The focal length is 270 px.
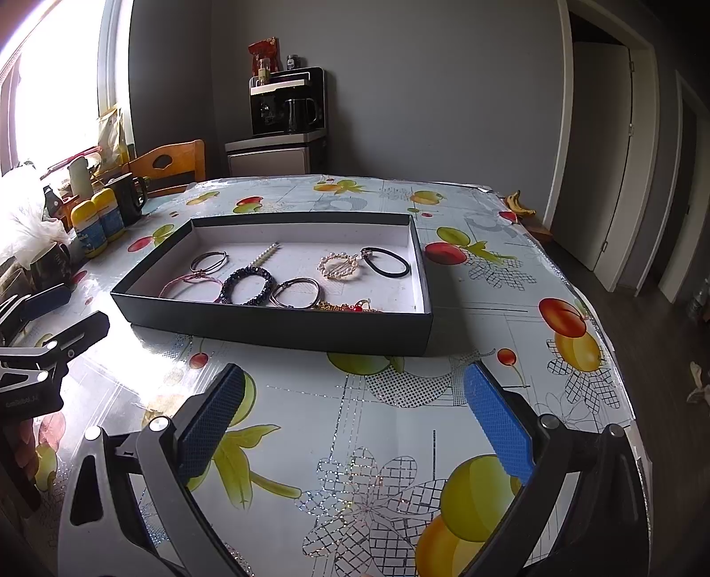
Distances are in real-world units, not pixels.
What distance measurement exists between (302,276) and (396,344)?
129 millimetres

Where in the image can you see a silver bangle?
[209, 261]

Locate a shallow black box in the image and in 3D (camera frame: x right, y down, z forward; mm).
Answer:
(275, 331), at (-54, 29, 188)

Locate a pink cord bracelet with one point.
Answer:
[189,284]

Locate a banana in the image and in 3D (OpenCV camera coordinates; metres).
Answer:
(514, 203), at (0.708, -0.378, 0.989)

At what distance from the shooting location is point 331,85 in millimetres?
1099

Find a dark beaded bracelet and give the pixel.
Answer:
[246, 285]

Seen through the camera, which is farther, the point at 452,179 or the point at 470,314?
the point at 452,179

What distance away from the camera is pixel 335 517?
10.5cm

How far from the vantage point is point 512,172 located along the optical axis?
47.04 inches

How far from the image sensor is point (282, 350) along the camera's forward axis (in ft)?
0.657

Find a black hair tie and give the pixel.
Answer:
(385,262)

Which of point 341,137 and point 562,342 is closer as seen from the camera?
point 562,342

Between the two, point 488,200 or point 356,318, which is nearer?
point 356,318

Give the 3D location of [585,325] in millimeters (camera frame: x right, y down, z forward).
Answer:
(237, 35, 201)

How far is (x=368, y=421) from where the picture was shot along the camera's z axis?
6.04 inches

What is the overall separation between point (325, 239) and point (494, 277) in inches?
7.90

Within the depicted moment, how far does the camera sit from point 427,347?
19.9 cm

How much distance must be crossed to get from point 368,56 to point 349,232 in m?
1.272

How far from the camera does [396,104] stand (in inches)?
43.96

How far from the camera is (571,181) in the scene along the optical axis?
1.354 meters

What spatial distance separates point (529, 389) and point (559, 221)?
6.956 feet

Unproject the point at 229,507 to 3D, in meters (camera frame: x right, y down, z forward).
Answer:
(-0.067, 0.119, 0.103)
